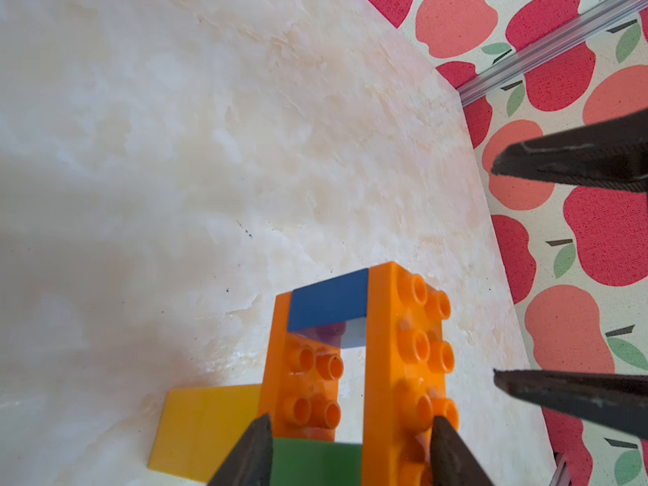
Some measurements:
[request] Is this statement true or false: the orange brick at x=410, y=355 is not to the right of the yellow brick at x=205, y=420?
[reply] false
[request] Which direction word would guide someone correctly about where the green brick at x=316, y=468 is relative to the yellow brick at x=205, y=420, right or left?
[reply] right
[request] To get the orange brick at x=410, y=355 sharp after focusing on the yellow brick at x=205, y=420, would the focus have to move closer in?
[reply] yes
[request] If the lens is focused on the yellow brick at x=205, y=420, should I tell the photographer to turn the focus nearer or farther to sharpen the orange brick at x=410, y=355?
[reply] nearer
